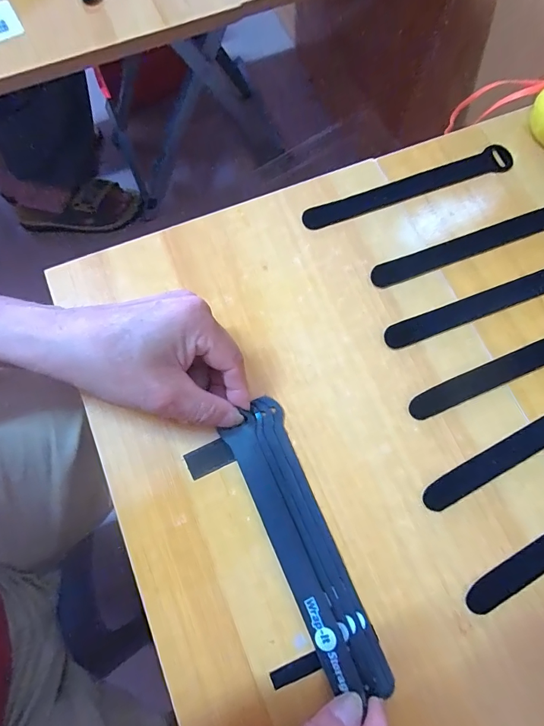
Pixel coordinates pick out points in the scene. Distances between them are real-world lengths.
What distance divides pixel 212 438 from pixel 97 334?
0.11 metres

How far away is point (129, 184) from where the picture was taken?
92.6cm

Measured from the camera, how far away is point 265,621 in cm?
25.7

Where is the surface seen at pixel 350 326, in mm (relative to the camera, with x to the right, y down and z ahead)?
(62, -29, 312)

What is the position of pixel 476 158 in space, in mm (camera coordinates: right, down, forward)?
(183, -183, 353)

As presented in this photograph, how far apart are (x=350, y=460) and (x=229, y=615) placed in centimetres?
13.0

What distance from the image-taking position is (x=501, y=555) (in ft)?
0.87

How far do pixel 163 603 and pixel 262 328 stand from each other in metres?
0.20

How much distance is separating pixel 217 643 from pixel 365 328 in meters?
0.24

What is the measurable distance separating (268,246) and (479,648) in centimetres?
32.0

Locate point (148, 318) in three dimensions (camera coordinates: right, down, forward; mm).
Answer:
(-73, -26, 232)

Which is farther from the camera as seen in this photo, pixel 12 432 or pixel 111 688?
pixel 111 688

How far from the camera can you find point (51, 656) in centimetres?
36.7

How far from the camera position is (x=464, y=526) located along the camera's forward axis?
0.27 metres

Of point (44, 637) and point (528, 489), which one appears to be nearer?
point (528, 489)

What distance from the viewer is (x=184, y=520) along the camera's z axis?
0.887 ft

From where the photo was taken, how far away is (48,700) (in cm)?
34.5

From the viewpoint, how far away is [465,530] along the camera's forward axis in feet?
0.89

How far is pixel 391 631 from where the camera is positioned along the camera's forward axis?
0.842 ft

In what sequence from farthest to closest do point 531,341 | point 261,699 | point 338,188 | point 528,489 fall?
point 338,188 → point 531,341 → point 528,489 → point 261,699

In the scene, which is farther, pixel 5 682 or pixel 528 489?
pixel 5 682

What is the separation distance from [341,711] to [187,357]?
0.22 metres

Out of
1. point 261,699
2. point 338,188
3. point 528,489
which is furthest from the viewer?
point 338,188
